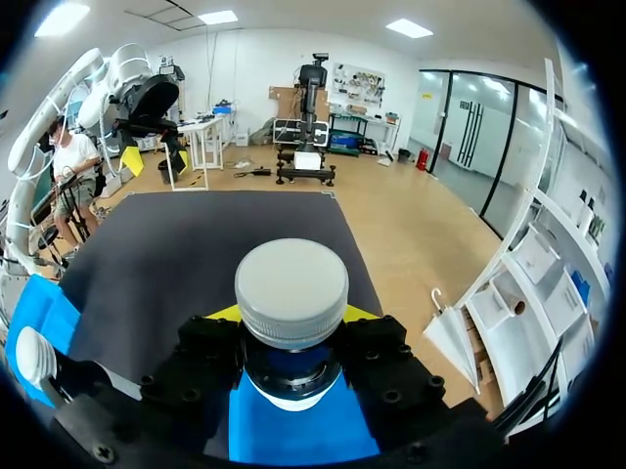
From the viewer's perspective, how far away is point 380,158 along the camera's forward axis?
142.22 inches

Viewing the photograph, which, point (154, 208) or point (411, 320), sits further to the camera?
point (411, 320)

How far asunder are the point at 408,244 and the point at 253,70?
3.776 metres

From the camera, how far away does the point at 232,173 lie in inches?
99.23

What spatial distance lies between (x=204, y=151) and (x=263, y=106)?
2.166 meters

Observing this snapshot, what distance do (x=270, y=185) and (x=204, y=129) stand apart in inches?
38.57

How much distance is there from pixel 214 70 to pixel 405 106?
3.962 meters

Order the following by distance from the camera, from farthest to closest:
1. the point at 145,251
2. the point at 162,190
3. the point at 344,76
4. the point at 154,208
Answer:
the point at 344,76, the point at 162,190, the point at 154,208, the point at 145,251

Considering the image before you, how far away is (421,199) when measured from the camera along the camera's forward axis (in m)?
2.417

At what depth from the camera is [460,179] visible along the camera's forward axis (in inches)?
106.54

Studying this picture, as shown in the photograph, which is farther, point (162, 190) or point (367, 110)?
point (367, 110)

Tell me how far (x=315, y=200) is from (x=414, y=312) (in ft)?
3.579

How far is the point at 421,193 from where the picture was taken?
8.437 ft

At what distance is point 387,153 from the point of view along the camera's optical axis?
11.583ft

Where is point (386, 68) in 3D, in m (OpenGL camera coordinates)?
(1.734, 3.255, -2.996)

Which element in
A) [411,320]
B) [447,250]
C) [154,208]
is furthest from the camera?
[447,250]

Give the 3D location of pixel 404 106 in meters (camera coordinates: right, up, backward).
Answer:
(2.223, 2.655, -3.488)

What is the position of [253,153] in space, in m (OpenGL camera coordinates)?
(-0.775, 1.221, -3.161)

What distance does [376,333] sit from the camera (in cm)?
6.9

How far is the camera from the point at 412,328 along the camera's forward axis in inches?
40.29

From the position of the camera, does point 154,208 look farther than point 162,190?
No

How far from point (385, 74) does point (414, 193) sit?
8.933 feet

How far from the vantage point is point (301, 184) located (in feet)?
7.888
